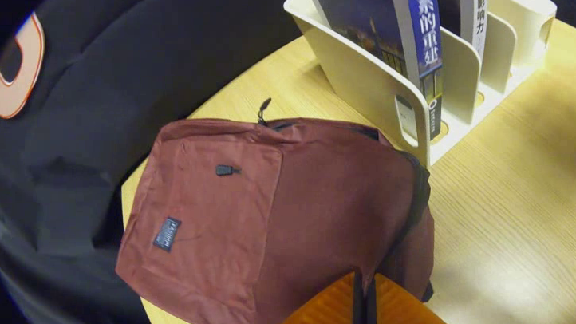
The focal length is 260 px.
the depth at the blue book @ column 396, row 20, in cm? Digits only. 15.3
Please report the distance between the lens and the white bookshelf @ column 357, row 72. I need it in cm. Digits only. 24.8
Between the blue book @ column 396, row 20 and the white bookshelf @ column 357, row 72, how far is it, in cm? Digits only. 9.6
